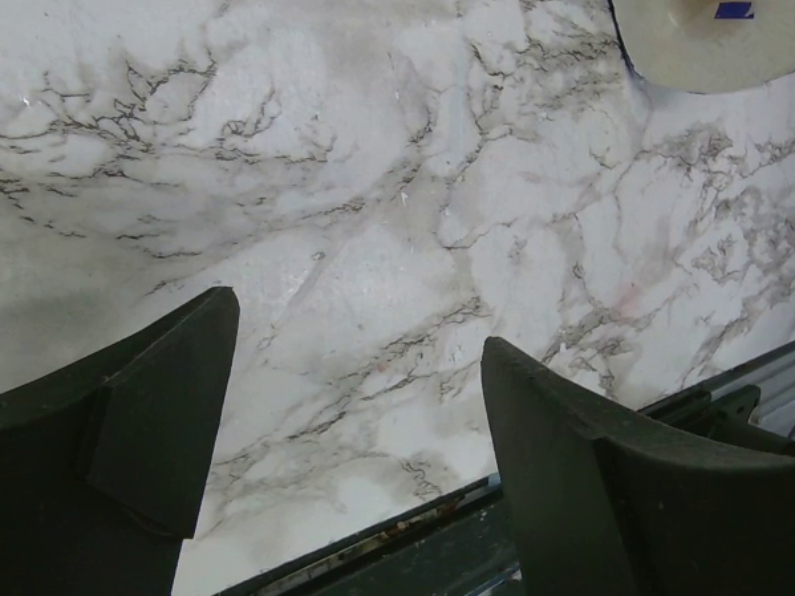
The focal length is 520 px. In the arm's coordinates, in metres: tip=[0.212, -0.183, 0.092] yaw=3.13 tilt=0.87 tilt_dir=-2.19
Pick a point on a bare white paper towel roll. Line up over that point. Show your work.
Bare white paper towel roll: at (705, 24)
Where the gripper would land: (250, 298)
Offset right in the picture: about 0.236 m
Offset up in the picture: about 0.128 m
Picture right, in the arm's axes = (cos(yaw), sin(yaw)) = (cos(3.13), sin(3.13)) = (-1.000, 0.012)
Picture up, in the arm's axes = (-sin(yaw), cos(yaw)) = (-0.012, -1.000)
Move = offset right * picture right + offset up * picture up = 0.236 * (-1.000, 0.012) + 0.128 * (-0.012, -1.000) = (-0.238, -0.125) m
Target = tip + move = (0.212, -0.183) + (-0.238, -0.125) = (-0.026, -0.308) m
Distance to move = sqrt((-0.238)^2 + (-0.125)^2) = 0.269 m
Lined up already (within 0.02 m)? 0.269 >= 0.02, so no
